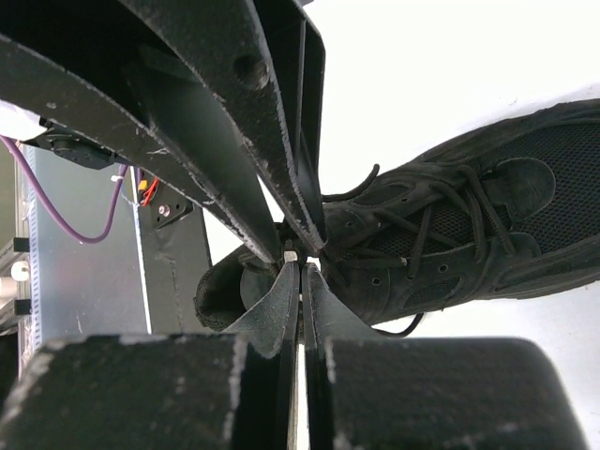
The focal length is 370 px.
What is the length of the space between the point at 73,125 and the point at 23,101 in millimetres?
11

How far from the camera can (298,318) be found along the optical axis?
91mm

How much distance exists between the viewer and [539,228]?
162 mm

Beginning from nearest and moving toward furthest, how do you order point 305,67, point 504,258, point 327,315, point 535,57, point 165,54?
point 327,315 < point 165,54 < point 305,67 < point 504,258 < point 535,57

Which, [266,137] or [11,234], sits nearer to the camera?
[266,137]

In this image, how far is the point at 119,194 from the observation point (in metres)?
0.526

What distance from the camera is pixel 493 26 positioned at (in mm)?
248

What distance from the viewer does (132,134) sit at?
3.97 inches

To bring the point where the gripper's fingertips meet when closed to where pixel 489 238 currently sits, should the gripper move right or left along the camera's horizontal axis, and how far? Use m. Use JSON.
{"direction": "right", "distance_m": 0.085}

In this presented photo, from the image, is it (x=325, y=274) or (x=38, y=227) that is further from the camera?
(x=38, y=227)

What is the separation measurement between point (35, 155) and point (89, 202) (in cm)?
29.6

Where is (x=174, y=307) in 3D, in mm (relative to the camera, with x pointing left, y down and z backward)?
(150, 92, -423)

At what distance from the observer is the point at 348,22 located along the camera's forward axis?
319 millimetres

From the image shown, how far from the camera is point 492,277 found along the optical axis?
0.562 feet

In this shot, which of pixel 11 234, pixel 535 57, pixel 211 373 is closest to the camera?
pixel 211 373

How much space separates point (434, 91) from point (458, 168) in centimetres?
11.2

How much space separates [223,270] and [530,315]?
191 mm

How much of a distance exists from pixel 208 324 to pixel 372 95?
0.710 ft

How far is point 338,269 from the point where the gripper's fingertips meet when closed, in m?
0.032

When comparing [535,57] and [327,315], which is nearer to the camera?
[327,315]

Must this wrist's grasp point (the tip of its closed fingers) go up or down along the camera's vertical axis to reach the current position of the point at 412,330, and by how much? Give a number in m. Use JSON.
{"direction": "down", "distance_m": 0.057}

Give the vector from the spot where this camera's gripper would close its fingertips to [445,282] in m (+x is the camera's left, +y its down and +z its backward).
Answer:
(-0.068, 0.009, -0.023)

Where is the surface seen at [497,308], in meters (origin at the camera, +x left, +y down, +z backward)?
(-0.123, 0.052, -0.232)

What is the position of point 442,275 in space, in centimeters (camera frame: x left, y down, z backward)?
(-6.4, 2.2, -16.9)

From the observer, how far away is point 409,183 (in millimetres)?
197

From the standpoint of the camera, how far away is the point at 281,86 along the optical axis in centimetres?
11.7

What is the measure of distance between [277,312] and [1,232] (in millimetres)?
1010
